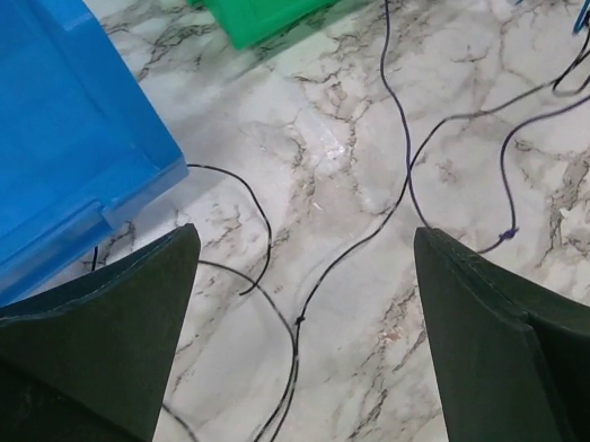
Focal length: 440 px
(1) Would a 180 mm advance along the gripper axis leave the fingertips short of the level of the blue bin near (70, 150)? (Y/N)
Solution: N
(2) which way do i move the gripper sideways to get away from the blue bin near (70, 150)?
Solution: right
